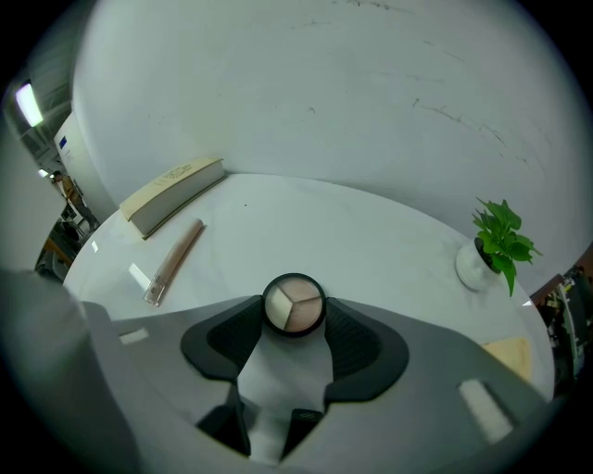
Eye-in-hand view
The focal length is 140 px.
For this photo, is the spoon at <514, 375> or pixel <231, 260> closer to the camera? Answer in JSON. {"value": null}
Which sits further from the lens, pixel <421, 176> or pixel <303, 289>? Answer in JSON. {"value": "pixel <421, 176>"}
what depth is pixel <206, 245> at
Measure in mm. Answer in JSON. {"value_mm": 158}
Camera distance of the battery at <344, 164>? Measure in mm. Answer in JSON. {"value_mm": null}
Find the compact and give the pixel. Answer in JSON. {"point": [295, 303]}
